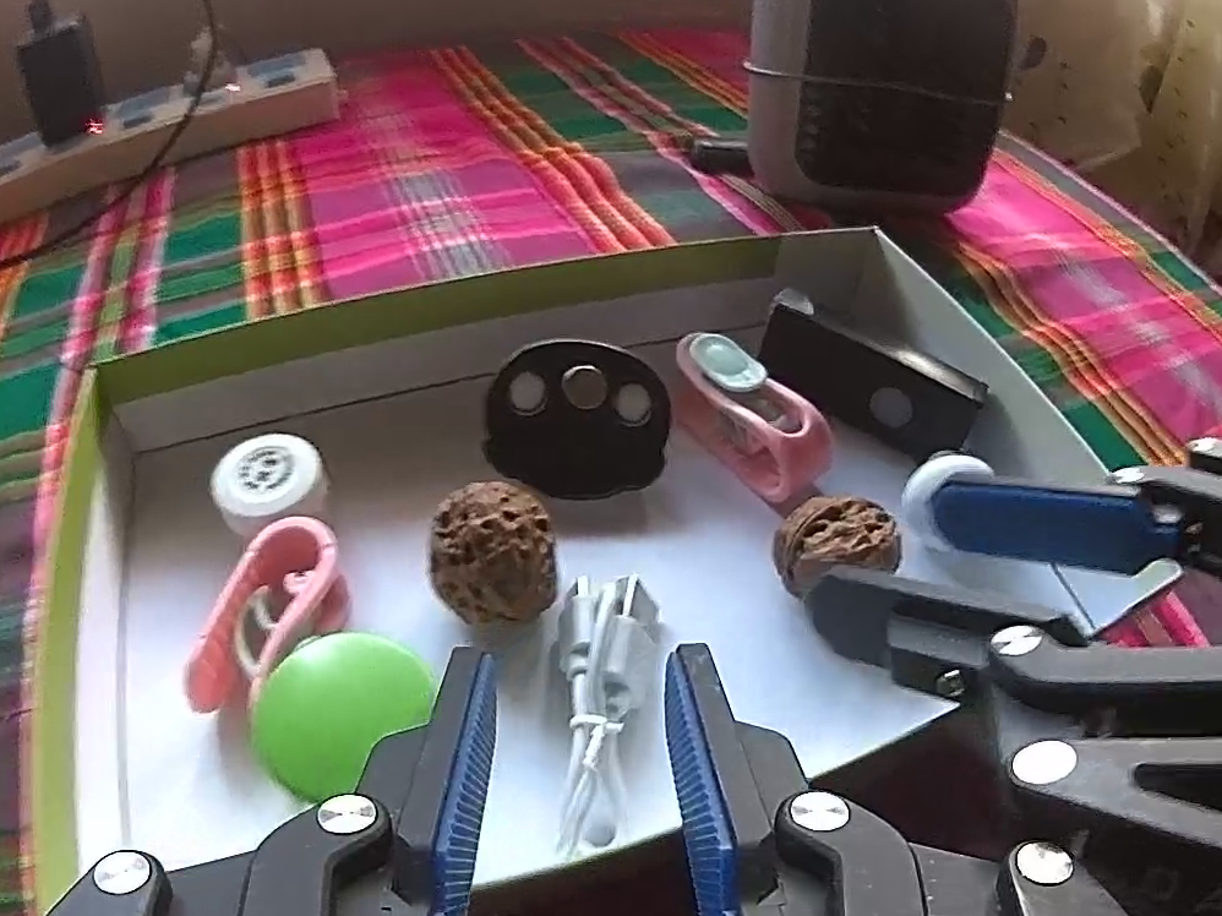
Which lies at the greater depth: the rough walnut or the plugged charger?
The plugged charger
Which is closer to where the photo was taken from, the grey fan heater or the green disc?
The green disc
Width across the rough walnut, please.
2.6 cm
